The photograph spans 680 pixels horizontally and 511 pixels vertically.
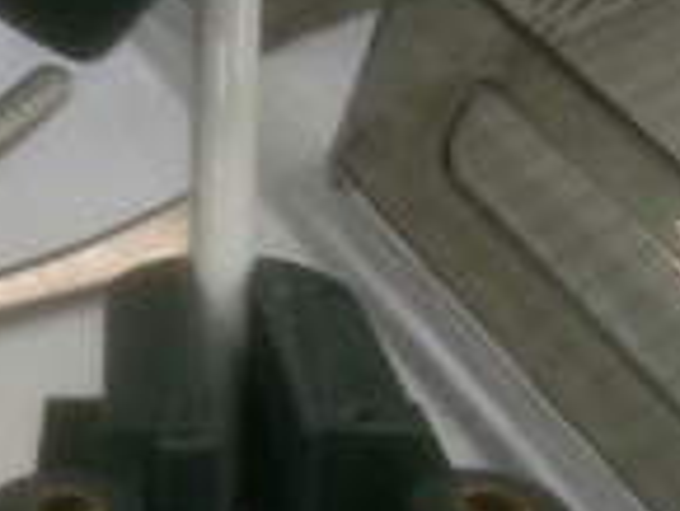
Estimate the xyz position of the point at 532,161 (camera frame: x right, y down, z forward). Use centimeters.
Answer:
(5.1, -2.6, 29.8)

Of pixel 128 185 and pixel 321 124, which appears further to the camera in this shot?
pixel 321 124

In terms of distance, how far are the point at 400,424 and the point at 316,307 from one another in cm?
1.7

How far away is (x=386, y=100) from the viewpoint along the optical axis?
0.254 m

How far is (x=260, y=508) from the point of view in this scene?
83 millimetres

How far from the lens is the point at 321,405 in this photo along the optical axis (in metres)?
0.077

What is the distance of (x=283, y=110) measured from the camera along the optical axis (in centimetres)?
29.3

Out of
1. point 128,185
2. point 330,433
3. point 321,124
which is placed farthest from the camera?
point 321,124

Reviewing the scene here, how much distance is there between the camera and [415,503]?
0.234ft

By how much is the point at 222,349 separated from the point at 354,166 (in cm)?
18.9

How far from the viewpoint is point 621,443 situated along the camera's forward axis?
9.45 inches

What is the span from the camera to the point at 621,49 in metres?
0.336

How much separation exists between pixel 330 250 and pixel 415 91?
4.8 centimetres

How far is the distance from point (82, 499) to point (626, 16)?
1.032 feet

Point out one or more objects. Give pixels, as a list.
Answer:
- white chopstick (222, 63)

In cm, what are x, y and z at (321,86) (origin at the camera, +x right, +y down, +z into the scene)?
(-0.7, -4.9, 30.2)

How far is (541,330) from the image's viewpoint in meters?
0.245
